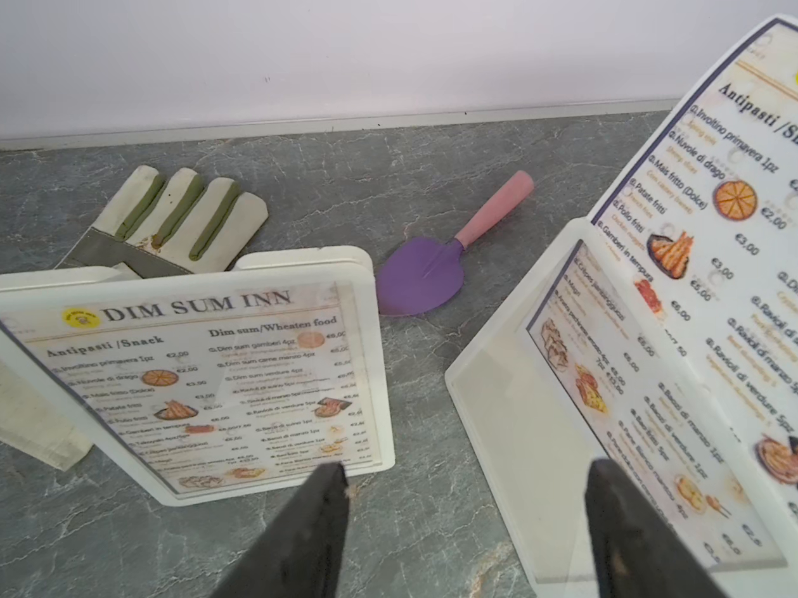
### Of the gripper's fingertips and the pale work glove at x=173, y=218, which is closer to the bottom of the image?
the gripper's fingertips

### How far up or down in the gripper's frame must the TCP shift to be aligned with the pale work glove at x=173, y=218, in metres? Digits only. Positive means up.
-0.083

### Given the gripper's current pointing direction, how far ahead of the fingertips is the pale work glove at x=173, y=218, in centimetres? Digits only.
33.2

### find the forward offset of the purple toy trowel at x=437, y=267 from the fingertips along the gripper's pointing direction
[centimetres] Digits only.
31.6

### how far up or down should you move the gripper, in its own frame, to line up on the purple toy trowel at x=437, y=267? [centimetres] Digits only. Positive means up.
-12.7

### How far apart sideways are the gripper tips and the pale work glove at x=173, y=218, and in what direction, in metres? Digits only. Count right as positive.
-0.285

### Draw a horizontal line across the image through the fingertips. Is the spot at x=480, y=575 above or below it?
below

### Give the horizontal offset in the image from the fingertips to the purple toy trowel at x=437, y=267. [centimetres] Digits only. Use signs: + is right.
-2.0

